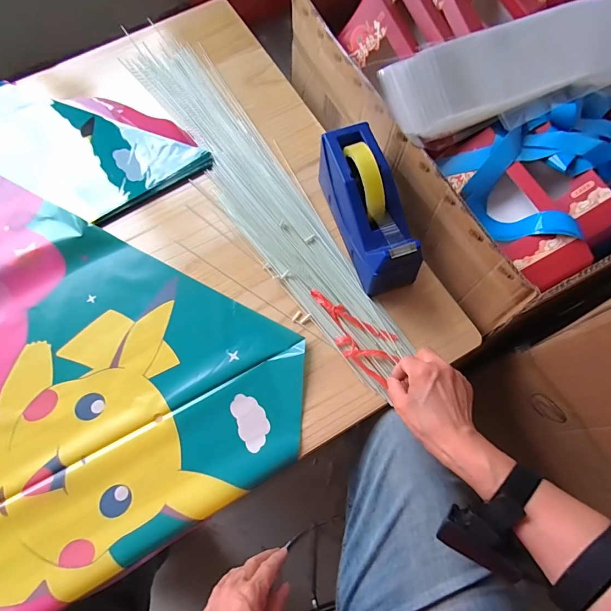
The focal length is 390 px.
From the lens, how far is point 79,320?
1.747ft

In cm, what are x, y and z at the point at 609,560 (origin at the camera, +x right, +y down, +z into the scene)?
(21.8, 18.3, 27.2)

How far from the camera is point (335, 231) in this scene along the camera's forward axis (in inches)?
22.07

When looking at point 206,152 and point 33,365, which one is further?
point 206,152

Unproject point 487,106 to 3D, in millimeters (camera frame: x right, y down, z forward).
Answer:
(222, -242, 485)

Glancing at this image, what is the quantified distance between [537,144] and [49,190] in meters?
0.678

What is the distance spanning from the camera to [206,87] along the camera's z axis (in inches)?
26.23

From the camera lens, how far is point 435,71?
500 millimetres

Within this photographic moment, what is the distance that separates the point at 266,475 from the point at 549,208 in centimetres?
45.9

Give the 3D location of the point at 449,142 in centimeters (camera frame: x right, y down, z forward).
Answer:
(18.7, -21.1, 51.3)

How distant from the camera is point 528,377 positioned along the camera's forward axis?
0.512m

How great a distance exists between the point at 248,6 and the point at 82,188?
115.8cm

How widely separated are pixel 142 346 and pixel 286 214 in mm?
270

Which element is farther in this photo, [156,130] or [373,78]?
[156,130]

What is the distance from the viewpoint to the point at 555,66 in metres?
0.479

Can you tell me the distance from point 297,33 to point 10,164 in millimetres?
501

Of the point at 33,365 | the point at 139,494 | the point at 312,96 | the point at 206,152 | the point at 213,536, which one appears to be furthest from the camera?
the point at 213,536

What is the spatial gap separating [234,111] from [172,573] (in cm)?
92.2

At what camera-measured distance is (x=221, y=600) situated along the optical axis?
1.217 feet

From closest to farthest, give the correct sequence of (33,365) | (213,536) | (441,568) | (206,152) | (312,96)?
(441,568) < (33,365) < (206,152) < (312,96) < (213,536)

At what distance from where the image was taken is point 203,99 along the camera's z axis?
658mm

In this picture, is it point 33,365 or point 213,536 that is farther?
point 213,536

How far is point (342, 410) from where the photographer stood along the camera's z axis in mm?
482
